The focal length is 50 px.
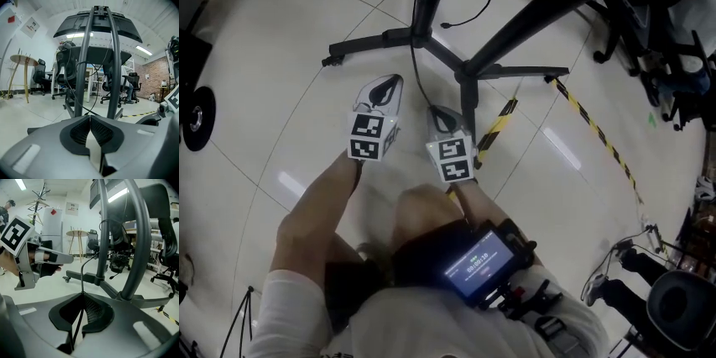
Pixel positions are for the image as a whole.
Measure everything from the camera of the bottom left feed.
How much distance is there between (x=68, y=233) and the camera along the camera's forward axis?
3.381 feet

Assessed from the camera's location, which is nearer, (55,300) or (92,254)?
(55,300)

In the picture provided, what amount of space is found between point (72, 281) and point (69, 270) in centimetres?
30.0

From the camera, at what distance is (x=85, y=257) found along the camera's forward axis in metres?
1.75

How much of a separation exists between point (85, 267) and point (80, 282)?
1.441 ft

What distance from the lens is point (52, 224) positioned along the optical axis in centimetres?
93.0

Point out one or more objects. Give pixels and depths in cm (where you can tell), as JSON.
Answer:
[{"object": "thin black cable", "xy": [81, 273]}, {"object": "screen stand", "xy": [139, 249]}, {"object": "floor", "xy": [58, 285], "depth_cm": 39.4}]

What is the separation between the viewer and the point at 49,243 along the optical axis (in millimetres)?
810

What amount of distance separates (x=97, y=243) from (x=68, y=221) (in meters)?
1.36

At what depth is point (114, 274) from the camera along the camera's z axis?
0.69 meters

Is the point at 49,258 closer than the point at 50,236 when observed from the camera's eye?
Yes

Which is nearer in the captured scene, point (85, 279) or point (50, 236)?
point (85, 279)

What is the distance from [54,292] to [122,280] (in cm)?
67.3

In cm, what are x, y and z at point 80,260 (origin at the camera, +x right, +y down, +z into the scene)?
(-19.7, -19.2, 120.5)

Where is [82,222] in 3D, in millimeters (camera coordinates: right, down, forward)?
(-211, -1750, 1619)

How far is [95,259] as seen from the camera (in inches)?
63.35

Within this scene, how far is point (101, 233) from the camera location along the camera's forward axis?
258 millimetres

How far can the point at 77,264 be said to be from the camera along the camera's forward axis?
103.9 centimetres
